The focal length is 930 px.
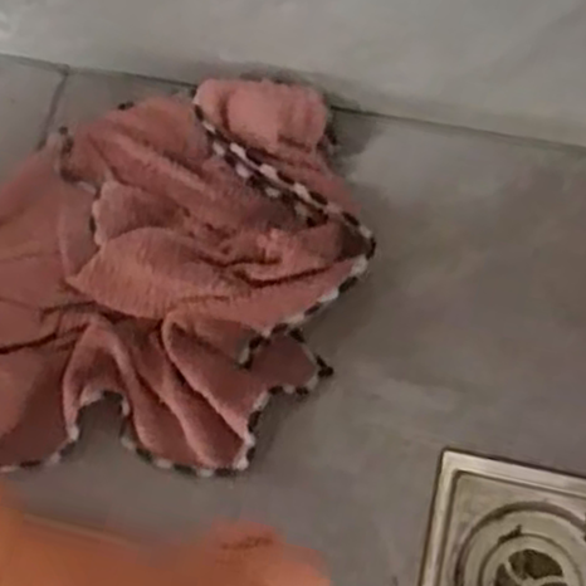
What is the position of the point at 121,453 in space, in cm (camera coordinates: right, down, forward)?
(-7.7, 7.2, 42.8)

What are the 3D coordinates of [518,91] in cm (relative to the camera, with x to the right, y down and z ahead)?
(10.7, -9.6, 43.7)

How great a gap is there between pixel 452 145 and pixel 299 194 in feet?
0.30

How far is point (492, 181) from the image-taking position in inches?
18.35

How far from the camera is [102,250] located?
1.435 ft

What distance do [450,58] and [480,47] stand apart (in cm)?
1.7

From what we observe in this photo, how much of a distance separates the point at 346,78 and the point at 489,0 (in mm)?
94

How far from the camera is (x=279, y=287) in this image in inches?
16.53

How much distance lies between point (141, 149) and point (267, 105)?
6.6cm

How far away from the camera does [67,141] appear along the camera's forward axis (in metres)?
0.46

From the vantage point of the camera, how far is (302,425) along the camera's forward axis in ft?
1.42

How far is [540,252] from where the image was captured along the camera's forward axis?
449 mm

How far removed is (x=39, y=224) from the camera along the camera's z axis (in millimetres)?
447

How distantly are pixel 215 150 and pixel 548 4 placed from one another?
17.2 cm

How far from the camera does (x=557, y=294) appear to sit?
44.3 cm

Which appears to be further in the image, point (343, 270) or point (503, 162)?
point (503, 162)

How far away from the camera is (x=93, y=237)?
17.47 inches

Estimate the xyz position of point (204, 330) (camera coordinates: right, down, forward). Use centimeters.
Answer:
(-4.1, 1.7, 43.7)

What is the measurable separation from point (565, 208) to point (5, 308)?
0.27 meters

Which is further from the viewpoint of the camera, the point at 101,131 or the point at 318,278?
the point at 101,131
